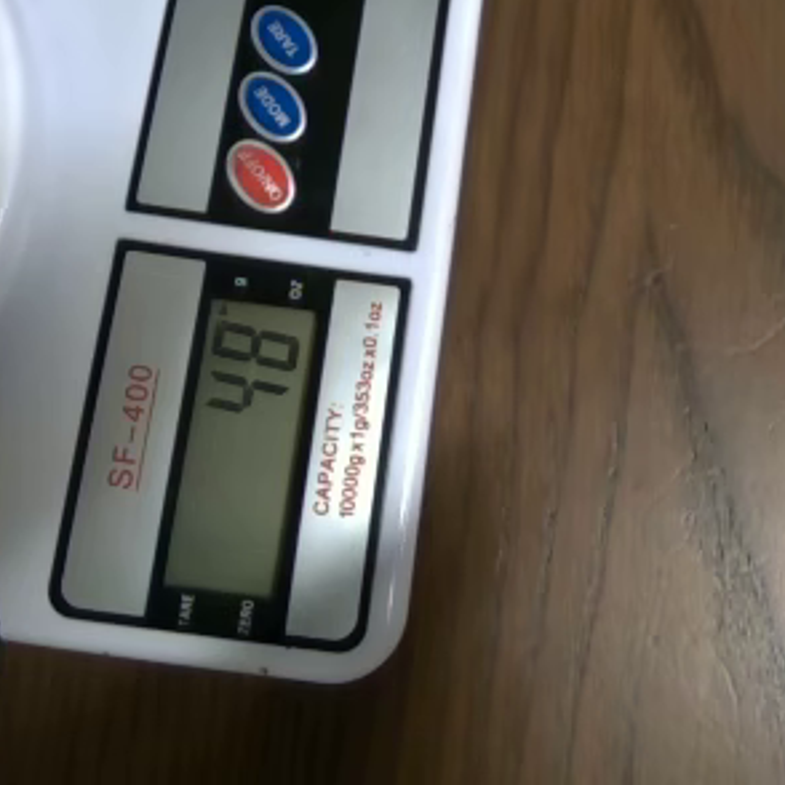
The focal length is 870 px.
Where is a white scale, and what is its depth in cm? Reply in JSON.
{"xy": [164, 54], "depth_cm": 17.1}
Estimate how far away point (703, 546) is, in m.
0.17
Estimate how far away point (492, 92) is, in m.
0.19
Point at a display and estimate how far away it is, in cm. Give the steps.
Location: (252, 372)
Endpoints: (216, 591), (266, 305)
Size in the image = sqrt((266 - 216)^2 + (591 - 305)^2) = 290 px
True size ≈ 5.2 cm
Depth = focal length * true size / size in the image = 870 * 5.2 / 290 = 15.6 cm
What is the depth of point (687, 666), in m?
0.16
